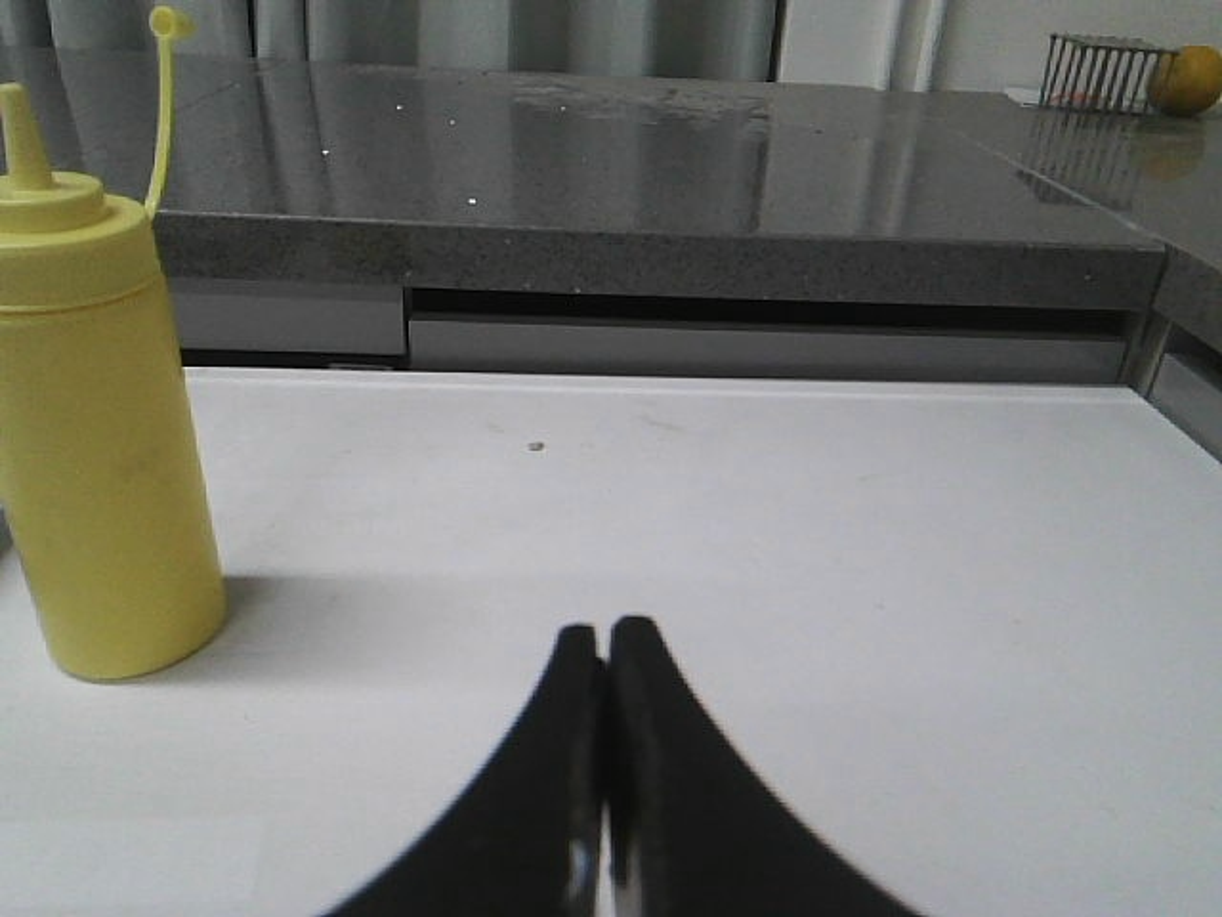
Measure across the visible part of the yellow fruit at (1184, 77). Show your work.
True size ≈ 6.7 cm
Endpoints: (1184, 48), (1184, 115)
Size in the image = 115 - 48 = 67 px
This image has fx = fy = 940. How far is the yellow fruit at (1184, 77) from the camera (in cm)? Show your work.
Distance from the camera = focal length * true size / size in the image = 940 * 6.7 / 67 = 94.0 cm
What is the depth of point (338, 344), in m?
0.588
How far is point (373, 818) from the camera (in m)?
0.297
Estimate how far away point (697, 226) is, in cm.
55.7
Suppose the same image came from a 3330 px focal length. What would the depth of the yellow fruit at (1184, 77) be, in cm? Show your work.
Distance from the camera = focal length * true size / size in the image = 3330 * 6.7 / 67 = 333.0 cm
